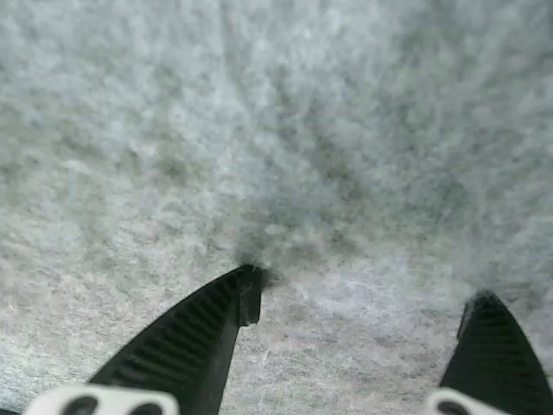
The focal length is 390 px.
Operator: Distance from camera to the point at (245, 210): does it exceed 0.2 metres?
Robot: no
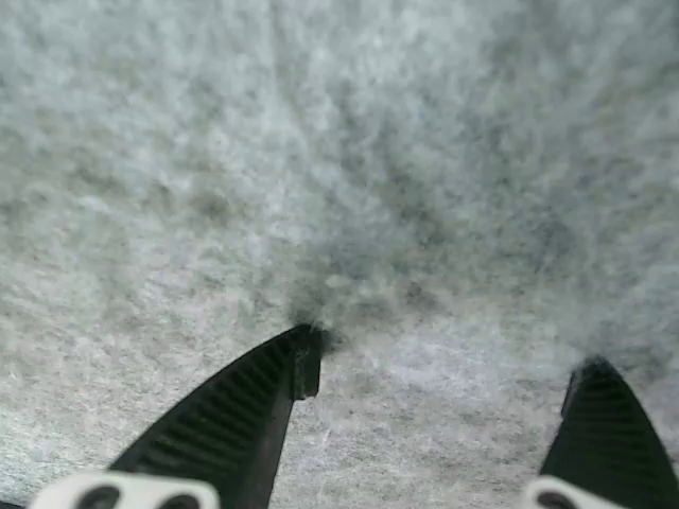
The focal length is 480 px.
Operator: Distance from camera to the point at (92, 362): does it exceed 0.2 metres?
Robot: no
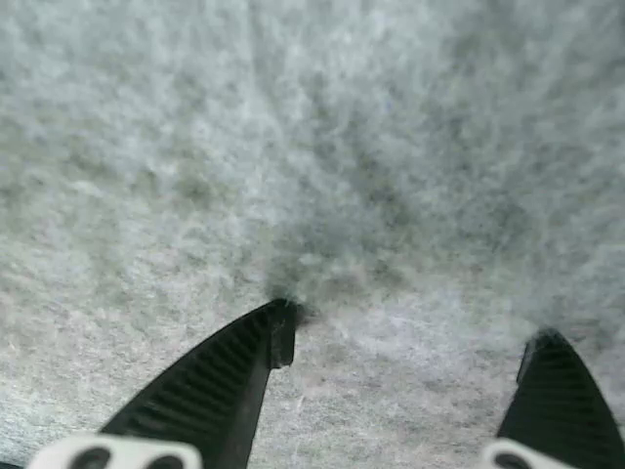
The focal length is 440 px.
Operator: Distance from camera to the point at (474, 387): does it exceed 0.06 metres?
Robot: yes
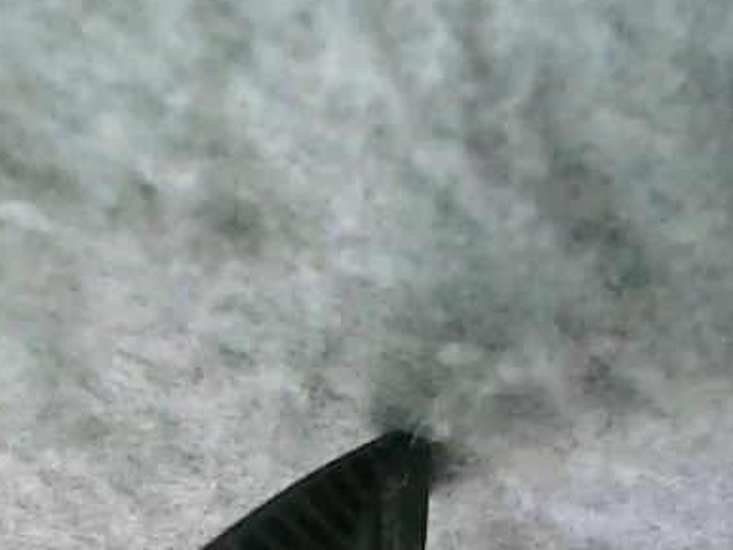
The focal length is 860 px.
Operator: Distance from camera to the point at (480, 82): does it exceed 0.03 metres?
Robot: yes
